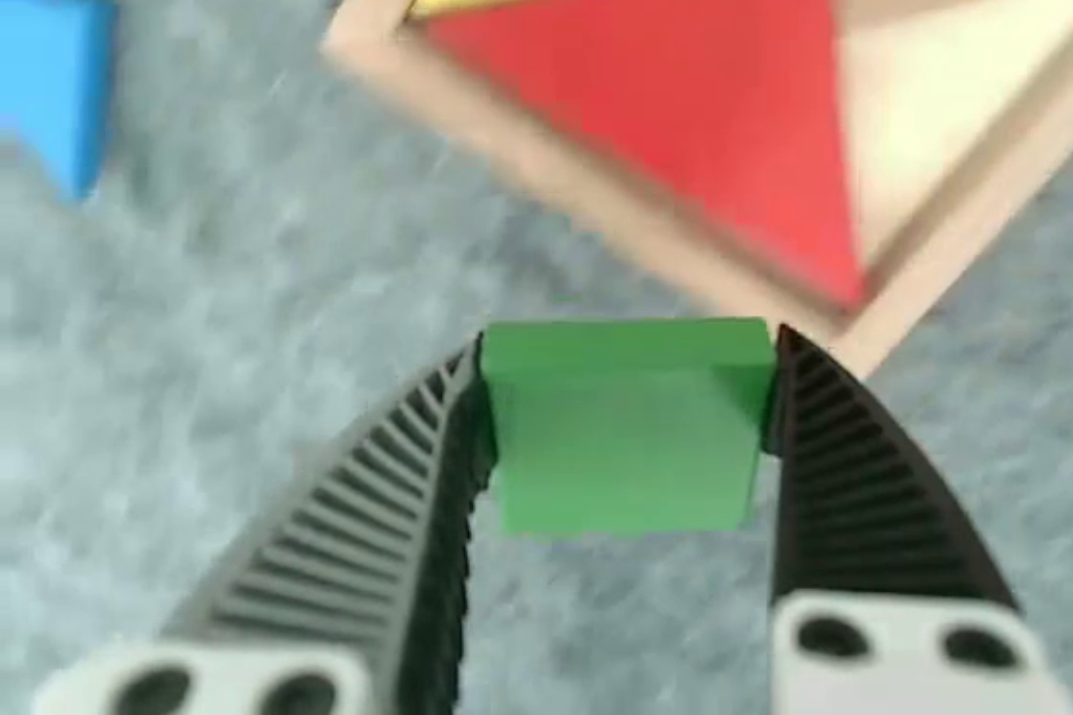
How much jaw opening does the green square require?
A: 6.1 inches B: 2.4 inches C: 3.8 inches D: 1.5 inches
D: 1.5 inches
Who's closer to the camera, the wooden tray or the green square?
A: the wooden tray B: the green square
B: the green square
Please tell me the depth of the red triangle as seen from the camera.
A: 3.9 inches B: 6.0 inches C: 9.3 inches
B: 6.0 inches
